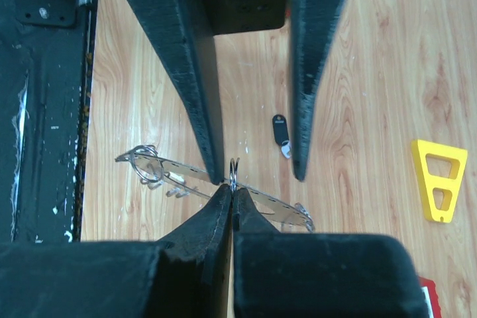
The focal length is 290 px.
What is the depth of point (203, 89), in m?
0.105
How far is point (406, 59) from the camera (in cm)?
49.1
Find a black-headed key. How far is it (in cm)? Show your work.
Position in the image: (279, 130)
Edges: (277, 114), (285, 157)
Apparent size = sqrt((285 - 277)^2 + (157 - 114)^2) = 44 px
Real size ≈ 6.5 cm
Distance from the camera = focal length * real size / apparent size = 290 * 6.5 / 44 = 42.8 cm
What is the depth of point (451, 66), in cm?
50.8
